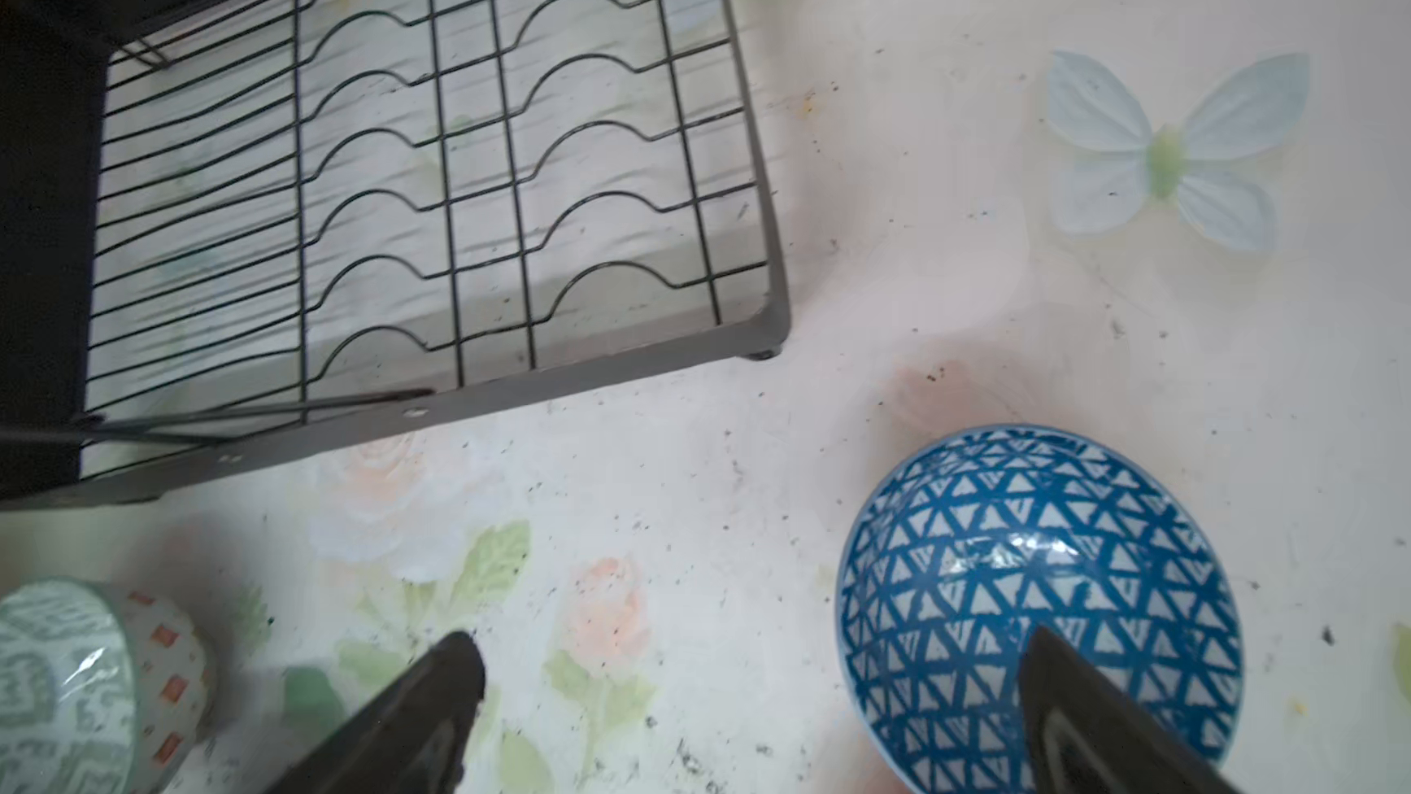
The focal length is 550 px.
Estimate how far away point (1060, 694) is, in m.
0.080
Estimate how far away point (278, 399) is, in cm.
30.0
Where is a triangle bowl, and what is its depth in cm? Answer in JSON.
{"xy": [995, 551], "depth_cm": 21.7}
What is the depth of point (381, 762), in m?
0.069
